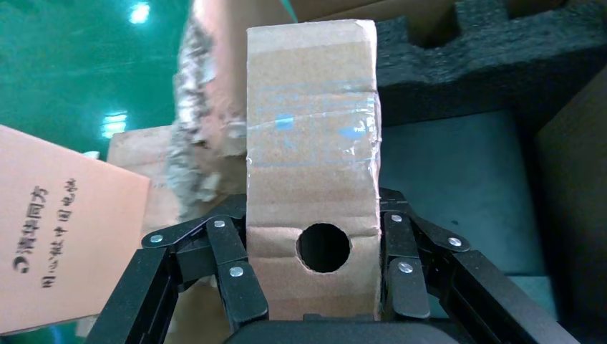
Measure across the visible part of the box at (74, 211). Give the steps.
True span ≈ 42.8 cm
Opposite edges: (74, 152), (74, 317)
Apparent span = 317 − 152 = 165 px
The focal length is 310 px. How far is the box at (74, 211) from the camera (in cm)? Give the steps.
Distance from the camera = focal length × true span / apparent span = 310 × 42.8 / 165 = 80.4 cm
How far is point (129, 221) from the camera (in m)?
1.021
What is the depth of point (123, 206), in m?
1.008
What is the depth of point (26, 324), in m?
0.659
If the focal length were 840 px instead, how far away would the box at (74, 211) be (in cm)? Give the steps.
Distance from the camera = focal length × true span / apparent span = 840 × 42.8 / 165 = 217.9 cm
